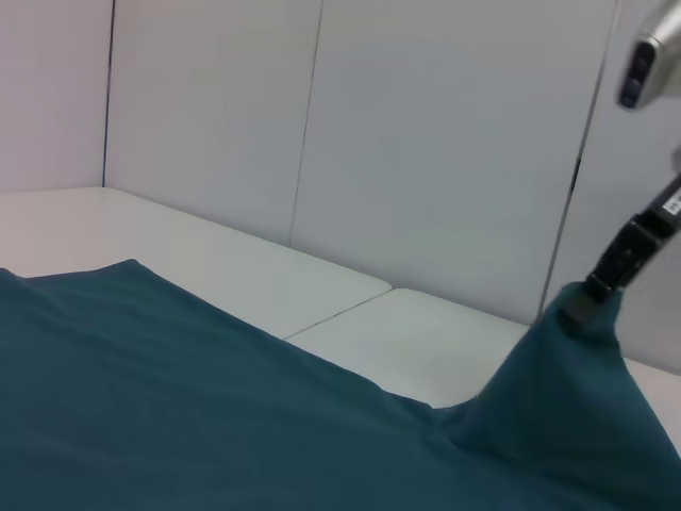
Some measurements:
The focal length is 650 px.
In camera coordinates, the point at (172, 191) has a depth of 1.06 m.
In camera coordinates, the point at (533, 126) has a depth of 0.78 m.
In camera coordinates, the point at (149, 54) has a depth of 1.03 m.
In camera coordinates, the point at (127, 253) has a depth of 0.81 m.
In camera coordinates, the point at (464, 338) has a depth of 0.73 m.
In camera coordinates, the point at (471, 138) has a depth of 0.82 m.
